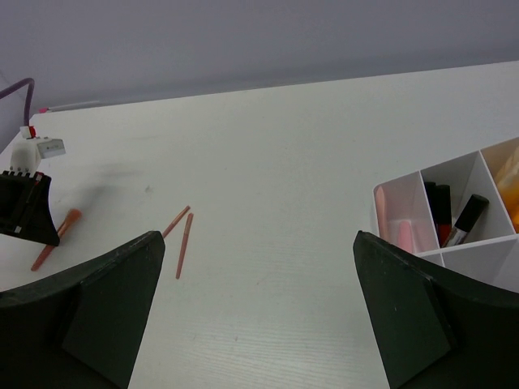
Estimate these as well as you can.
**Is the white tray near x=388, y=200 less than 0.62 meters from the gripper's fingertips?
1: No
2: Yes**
2

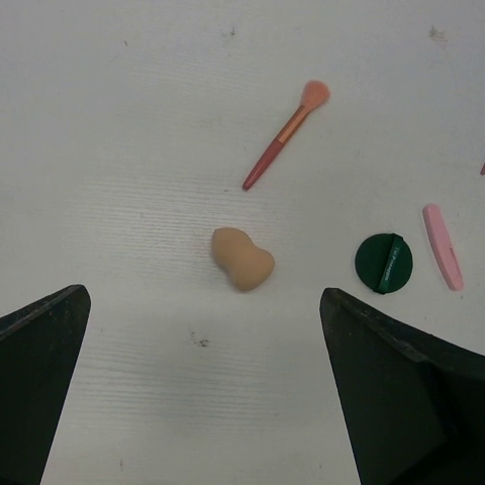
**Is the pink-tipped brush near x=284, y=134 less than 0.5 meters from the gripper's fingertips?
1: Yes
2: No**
1

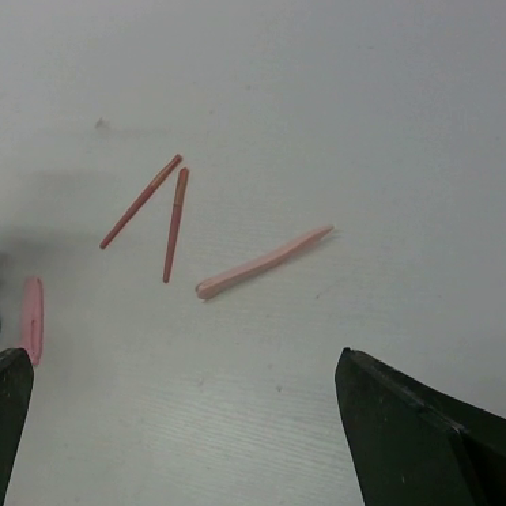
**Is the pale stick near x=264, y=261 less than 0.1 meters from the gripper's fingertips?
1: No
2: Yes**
1

